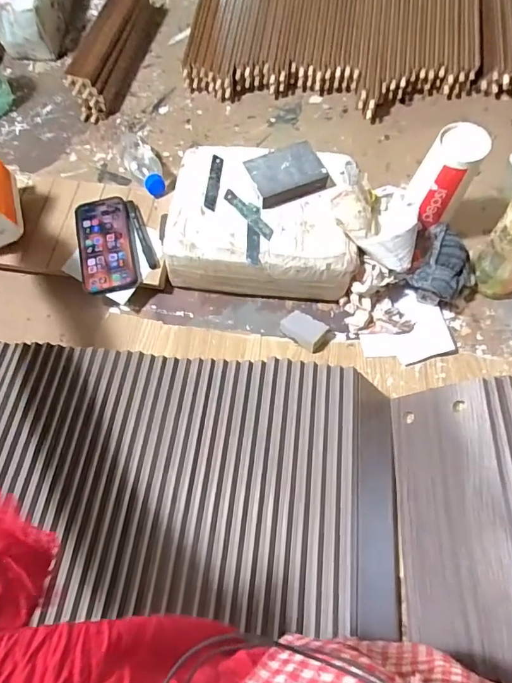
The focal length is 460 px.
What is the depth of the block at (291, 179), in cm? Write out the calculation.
Opposite edges: (255, 185), (321, 162)
Physical span across the line of sight ≈ 9.6 cm
Apparent span = √((321 − 255)² + (185 − 162)²) = 70 px
Depth = focal length × physical span / apparent span = 460 × 9.6 / 70 = 63.1 cm
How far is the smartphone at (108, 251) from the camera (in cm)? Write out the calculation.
Opposite edges: (99, 199), (113, 292)
Physical span across the line of sight ≈ 14.1 cm
Apparent span = √((113 − 99)² + (292 − 199)²) = 94 px
Depth = focal length × physical span / apparent span = 460 × 14.1 / 94 = 69.0 cm
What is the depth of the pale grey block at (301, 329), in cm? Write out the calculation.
Opposite edges: (282, 318), (322, 344)
Physical span across the line of sight ≈ 6.6 cm
Apparent span = √((322 − 282)² + (344 − 318)²) = 48 px
Depth = focal length × physical span / apparent span = 460 × 6.6 / 48 = 63.2 cm
